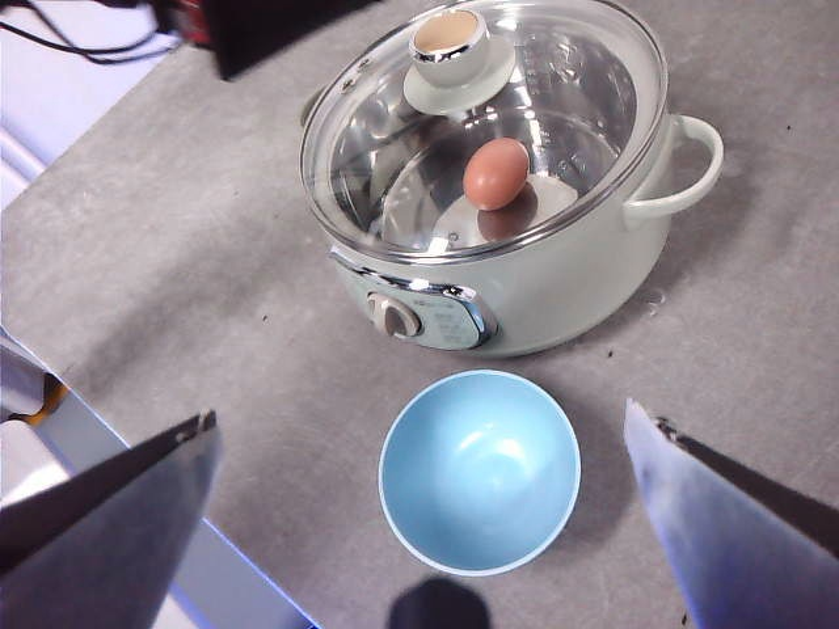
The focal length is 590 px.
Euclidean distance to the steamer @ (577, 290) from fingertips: 245 mm
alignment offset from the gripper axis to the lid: Right: 106 mm and up: 66 mm
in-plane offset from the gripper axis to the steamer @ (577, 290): Right: 90 mm and down: 45 mm
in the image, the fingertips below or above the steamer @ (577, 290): Below
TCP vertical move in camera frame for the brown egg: Up
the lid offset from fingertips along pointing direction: 338 mm
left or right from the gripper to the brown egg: Right
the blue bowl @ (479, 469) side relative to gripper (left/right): Right
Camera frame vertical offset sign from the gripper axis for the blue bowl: Down
